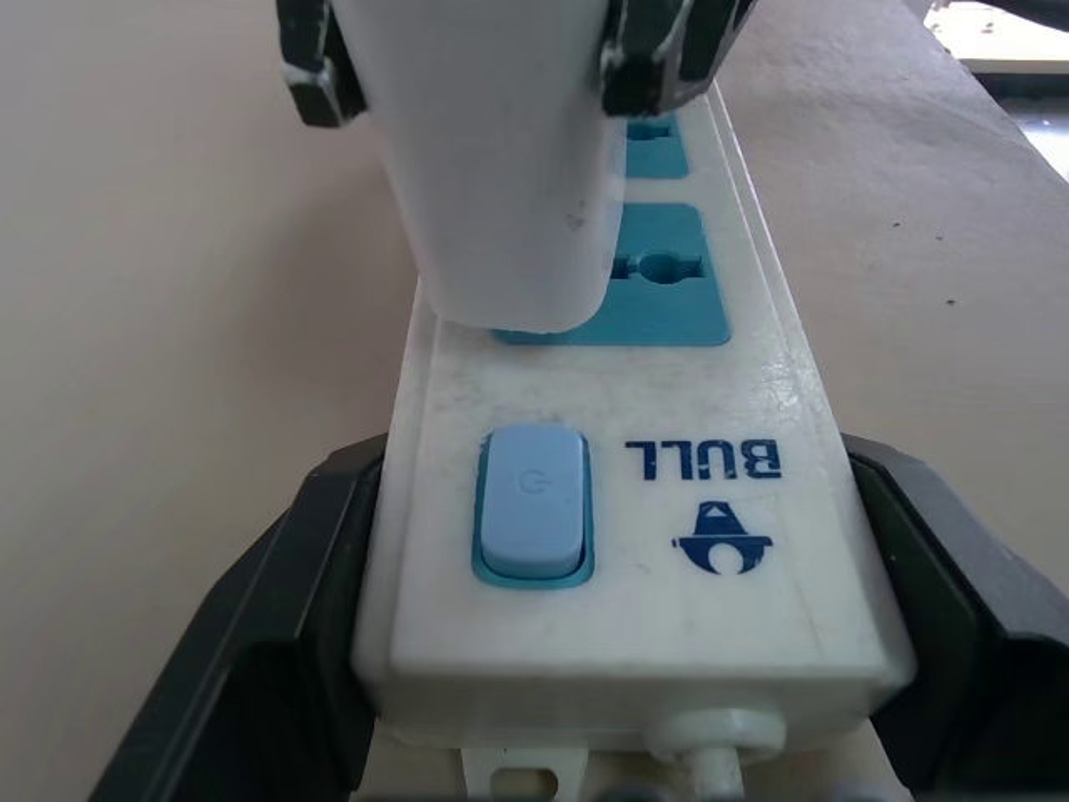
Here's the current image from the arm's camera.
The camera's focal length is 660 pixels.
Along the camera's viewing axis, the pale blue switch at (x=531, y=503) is 74mm out.
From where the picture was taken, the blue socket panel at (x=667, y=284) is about 103mm away.
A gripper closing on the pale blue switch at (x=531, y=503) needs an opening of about 11mm.
